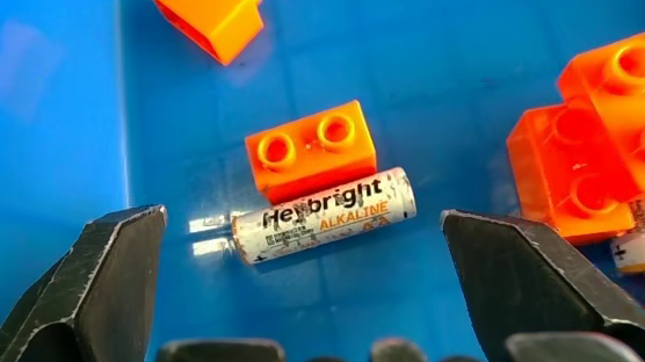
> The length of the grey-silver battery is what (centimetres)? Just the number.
4.6
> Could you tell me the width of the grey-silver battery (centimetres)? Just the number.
1.3
